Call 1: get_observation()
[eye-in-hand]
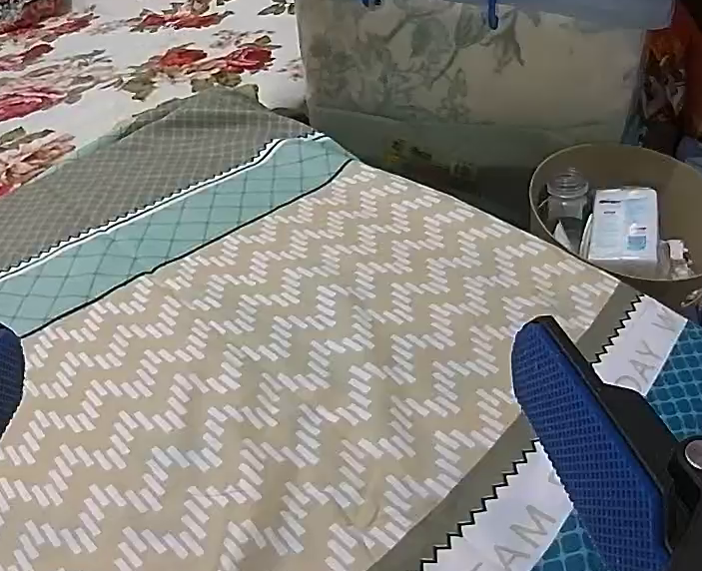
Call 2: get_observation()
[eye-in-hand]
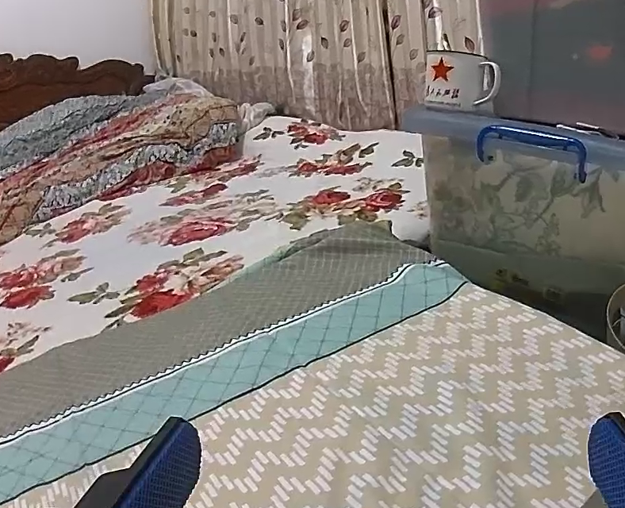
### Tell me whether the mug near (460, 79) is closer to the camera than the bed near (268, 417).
No

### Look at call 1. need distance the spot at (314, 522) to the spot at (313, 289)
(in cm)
Approximately 18.6 centimeters

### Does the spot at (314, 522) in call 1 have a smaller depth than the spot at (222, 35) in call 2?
Yes

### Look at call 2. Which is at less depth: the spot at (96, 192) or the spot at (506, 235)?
The spot at (506, 235)

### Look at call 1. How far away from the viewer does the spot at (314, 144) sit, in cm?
Approximately 61.0 centimeters

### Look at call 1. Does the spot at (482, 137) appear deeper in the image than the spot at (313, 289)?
Yes

